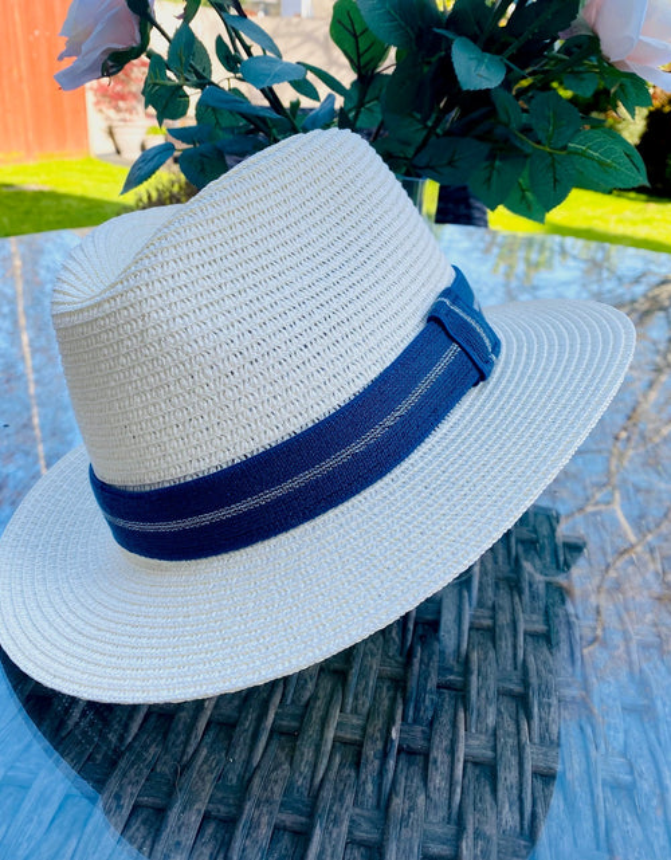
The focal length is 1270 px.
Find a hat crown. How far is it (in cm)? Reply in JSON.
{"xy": [242, 310], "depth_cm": 57.5}
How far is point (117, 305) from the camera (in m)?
0.58
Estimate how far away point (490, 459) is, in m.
0.62
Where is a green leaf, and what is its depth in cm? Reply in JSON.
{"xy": [605, 161], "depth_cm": 67.4}
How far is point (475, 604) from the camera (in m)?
0.62
